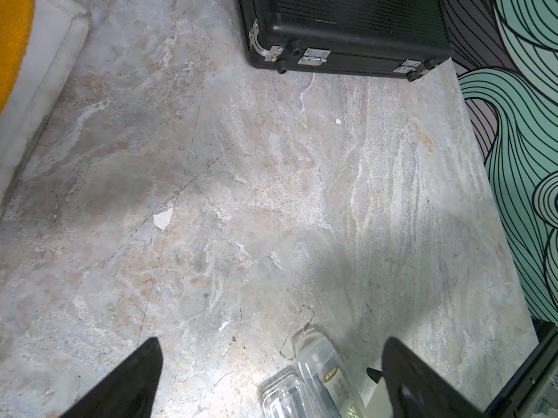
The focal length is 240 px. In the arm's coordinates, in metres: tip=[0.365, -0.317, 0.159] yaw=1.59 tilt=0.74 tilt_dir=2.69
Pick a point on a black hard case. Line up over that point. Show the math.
Black hard case: pixel (373, 31)
Going straight down, the gripper lands at: (212, 293)
Error right in the picture: about 0.164 m
Error up in the picture: about 0.276 m
Picture right, in the arm's axes = (cos(yaw), sin(yaw)) = (cos(1.59), sin(1.59)) = (-0.019, 1.000)
Picture up, in the arm's axes = (-sin(yaw), cos(yaw)) = (-1.000, -0.019)
Move = error right * picture right + error up * picture up = 0.164 * (-0.019, 1.000) + 0.276 * (-1.000, -0.019) = (-0.279, 0.159) m
New position = tip + move = (0.365, -0.317) + (-0.279, 0.159) = (0.086, -0.158) m
Length of the move = sqrt((-0.279)^2 + 0.159^2) = 0.321 m
Lined up already (within 0.02 m)? 0.321 >= 0.02, so no
